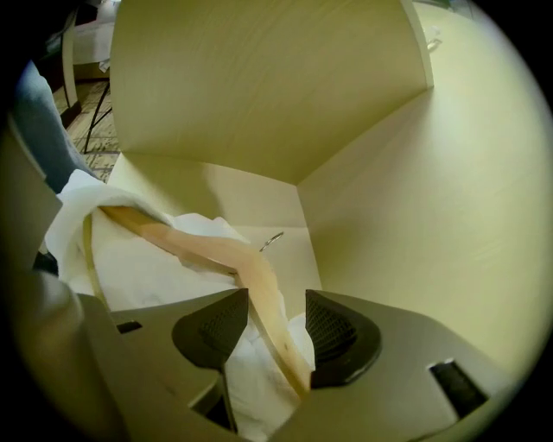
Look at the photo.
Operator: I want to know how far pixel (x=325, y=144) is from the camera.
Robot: That's 0.337 m.
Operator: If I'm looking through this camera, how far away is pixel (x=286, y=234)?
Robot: 0.404 m or so.
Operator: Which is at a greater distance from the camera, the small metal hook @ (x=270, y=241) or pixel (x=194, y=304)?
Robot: The small metal hook @ (x=270, y=241), I'd say.
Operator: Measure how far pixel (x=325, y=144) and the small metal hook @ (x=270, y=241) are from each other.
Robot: They're about 0.320 m apart.
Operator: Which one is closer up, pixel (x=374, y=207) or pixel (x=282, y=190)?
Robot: Pixel (x=374, y=207) is closer.
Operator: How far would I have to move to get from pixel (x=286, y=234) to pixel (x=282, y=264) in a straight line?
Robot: Somewhere around 0.094 m.
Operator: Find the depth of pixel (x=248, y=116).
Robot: That's 0.228 m.
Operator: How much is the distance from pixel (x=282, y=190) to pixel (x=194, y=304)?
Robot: Roughly 0.436 m.
